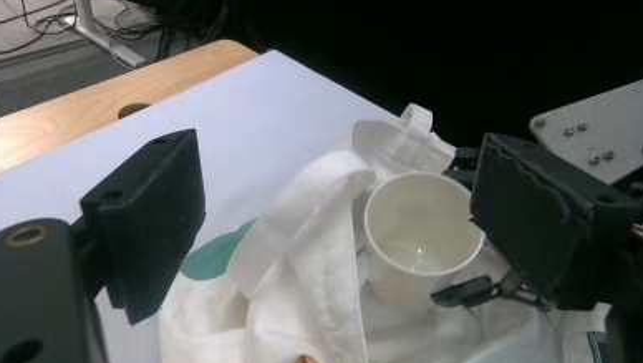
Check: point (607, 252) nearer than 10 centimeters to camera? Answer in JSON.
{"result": true}
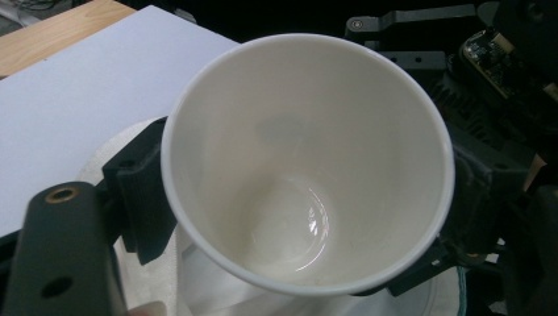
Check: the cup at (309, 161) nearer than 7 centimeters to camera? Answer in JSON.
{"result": false}
